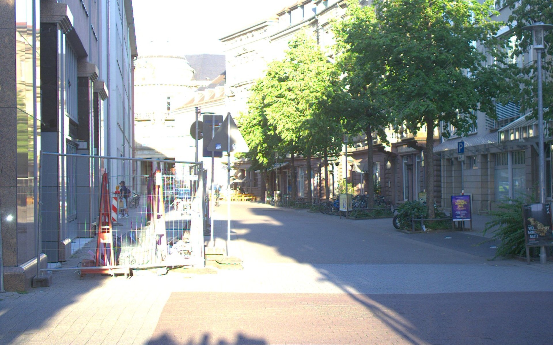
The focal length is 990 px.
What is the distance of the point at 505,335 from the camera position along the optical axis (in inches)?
406

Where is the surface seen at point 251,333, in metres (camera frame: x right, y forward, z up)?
(-0.25, 10.69, -1.77)

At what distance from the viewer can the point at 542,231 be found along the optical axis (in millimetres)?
20426

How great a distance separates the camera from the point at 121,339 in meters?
10.2

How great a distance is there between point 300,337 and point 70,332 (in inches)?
102

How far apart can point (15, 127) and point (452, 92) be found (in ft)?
71.9

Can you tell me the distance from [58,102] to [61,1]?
2.15 metres

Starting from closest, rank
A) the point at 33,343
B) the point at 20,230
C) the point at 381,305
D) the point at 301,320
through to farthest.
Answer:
1. the point at 33,343
2. the point at 301,320
3. the point at 381,305
4. the point at 20,230

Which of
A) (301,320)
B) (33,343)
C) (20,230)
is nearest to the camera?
(33,343)

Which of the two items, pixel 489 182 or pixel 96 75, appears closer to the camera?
pixel 96 75

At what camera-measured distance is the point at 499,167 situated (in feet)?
151

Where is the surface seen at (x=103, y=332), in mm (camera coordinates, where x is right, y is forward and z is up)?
(-1861, 10740, -1768)

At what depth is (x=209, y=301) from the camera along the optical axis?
13110mm

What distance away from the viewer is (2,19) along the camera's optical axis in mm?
14451

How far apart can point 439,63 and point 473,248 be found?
31.8ft

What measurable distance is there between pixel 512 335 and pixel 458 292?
448cm

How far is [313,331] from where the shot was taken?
424 inches

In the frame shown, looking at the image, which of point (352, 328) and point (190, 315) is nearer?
point (352, 328)

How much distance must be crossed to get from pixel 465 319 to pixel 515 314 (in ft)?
3.13

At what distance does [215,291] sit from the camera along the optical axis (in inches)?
566

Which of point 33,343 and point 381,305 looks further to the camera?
point 381,305

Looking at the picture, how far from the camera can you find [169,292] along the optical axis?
1428cm

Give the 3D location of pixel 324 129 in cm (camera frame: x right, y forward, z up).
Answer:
(307, 6104, 244)
